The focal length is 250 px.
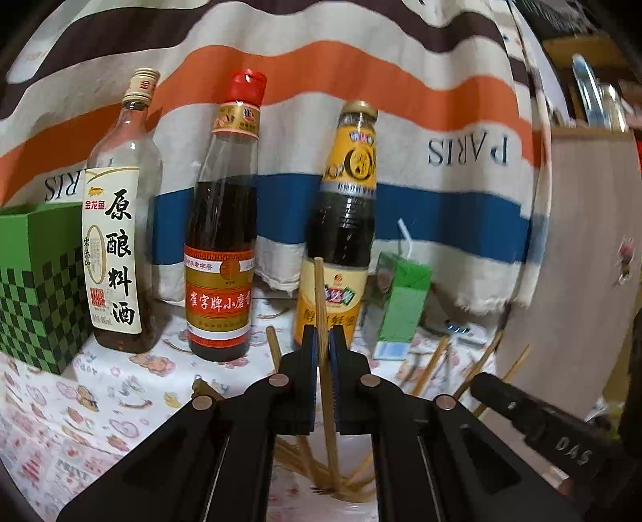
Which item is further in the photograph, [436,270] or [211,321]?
[436,270]

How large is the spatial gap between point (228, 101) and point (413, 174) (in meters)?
0.212

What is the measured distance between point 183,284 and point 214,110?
16.1 centimetres

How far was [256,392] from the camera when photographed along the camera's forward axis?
2.84 inches

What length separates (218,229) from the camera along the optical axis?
17.7 centimetres

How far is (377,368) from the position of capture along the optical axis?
233 mm

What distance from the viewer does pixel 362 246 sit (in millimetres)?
204

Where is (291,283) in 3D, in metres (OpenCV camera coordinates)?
(-0.027, 0.015, 0.236)

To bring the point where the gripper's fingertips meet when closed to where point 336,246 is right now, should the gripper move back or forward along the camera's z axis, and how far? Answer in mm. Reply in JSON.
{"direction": "forward", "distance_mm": 68}

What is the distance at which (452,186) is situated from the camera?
0.249m

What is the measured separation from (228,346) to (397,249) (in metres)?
0.215

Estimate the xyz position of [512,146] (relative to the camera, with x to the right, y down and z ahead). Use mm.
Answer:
(196, -124, 171)

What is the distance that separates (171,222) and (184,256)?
3.5 centimetres

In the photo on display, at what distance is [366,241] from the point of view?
0.206 metres

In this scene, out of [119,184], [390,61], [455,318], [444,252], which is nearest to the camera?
[119,184]

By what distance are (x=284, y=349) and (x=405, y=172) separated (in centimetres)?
23.3

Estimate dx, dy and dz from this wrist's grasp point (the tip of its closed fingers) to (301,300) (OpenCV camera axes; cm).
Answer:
(-1.6, -0.5, 9.0)

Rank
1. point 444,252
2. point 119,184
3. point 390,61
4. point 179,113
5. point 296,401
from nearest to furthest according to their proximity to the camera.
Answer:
point 296,401 → point 119,184 → point 179,113 → point 390,61 → point 444,252

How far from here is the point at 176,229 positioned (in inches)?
7.43

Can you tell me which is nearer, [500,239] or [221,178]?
[221,178]

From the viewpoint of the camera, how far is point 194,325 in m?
0.189

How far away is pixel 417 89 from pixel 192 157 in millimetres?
258

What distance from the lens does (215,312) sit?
7.31 inches

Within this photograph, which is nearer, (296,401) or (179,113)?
(296,401)

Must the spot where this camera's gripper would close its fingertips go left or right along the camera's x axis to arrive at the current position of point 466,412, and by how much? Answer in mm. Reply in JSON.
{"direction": "right", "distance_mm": 45}

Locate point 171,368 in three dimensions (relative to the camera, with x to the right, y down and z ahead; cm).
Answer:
(-12.6, 8.6, 17.0)

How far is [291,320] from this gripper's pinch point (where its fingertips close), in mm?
167
